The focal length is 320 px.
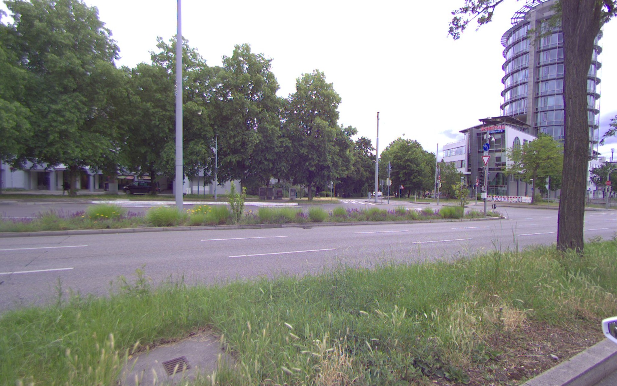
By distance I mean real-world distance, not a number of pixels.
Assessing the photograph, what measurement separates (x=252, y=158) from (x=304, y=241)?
23.8m

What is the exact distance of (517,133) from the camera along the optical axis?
6782 cm

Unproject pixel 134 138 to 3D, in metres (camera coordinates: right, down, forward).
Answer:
(-17.08, -5.32, 30.62)

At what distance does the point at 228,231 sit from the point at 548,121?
8890 cm

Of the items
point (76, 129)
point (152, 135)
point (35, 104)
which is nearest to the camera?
point (35, 104)

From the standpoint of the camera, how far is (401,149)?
61.9m

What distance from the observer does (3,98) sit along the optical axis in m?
18.6

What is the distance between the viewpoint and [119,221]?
12.2 m

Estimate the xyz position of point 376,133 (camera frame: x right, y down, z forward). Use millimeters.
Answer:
(8700, -7859, 42024)

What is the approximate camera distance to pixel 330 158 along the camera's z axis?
34.1 m

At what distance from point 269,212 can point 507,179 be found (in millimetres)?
75728

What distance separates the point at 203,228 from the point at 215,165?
60.6ft

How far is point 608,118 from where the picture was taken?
13.1 metres

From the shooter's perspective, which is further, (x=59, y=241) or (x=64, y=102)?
(x=64, y=102)

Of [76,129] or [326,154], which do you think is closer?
[76,129]

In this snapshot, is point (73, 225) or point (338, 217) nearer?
point (73, 225)

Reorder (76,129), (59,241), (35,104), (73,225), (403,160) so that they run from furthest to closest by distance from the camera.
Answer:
1. (403,160)
2. (76,129)
3. (35,104)
4. (73,225)
5. (59,241)

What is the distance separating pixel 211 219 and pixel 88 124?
20.5m

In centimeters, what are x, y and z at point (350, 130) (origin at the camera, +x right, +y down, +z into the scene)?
(454, -712, 3601)

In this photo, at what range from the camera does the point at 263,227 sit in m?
13.5

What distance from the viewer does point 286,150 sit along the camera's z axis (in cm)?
3343

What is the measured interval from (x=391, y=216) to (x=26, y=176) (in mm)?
52256

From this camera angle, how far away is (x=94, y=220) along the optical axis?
460 inches
